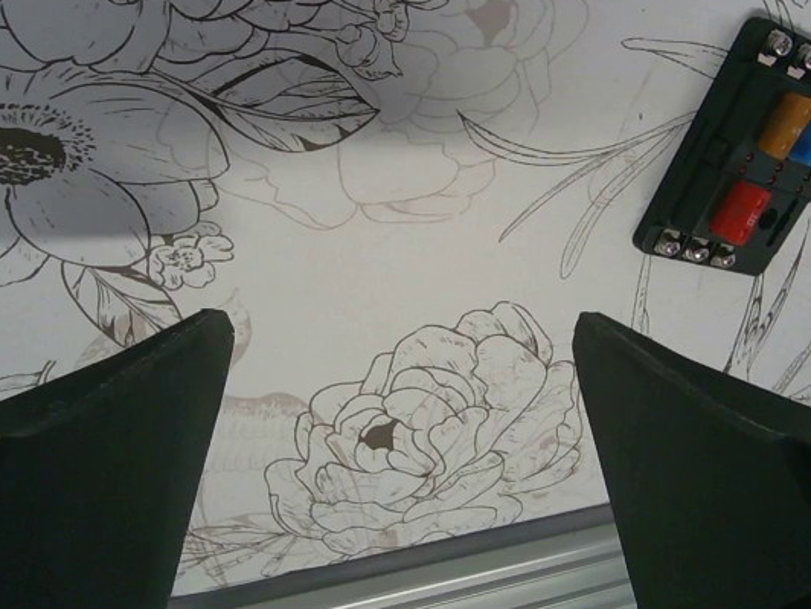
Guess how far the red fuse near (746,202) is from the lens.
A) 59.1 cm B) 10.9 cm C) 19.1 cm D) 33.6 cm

C

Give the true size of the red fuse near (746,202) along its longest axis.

1.9 cm

